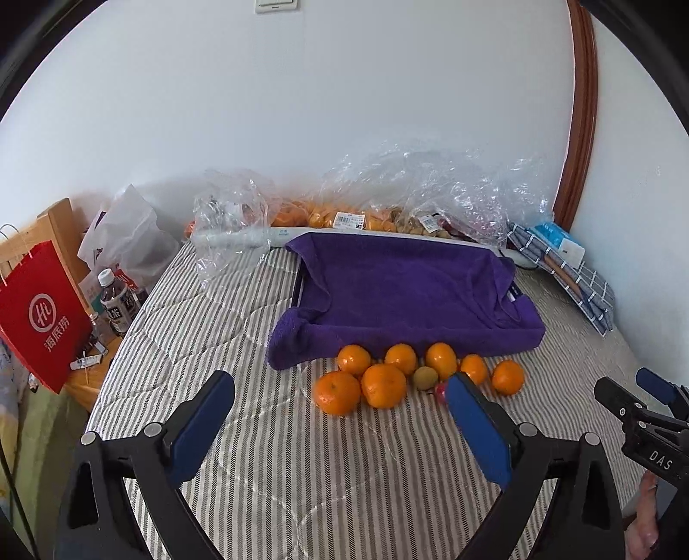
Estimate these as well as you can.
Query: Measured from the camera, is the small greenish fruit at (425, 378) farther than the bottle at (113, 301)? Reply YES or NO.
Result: NO
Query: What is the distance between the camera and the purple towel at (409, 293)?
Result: around 0.367 m
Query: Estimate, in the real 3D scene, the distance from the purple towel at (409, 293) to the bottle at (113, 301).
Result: around 0.482 m
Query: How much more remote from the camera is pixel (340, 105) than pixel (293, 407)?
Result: around 0.194 m
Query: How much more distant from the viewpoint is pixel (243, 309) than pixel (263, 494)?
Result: around 0.166 m
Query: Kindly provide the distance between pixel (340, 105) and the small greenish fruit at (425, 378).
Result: around 0.506 m
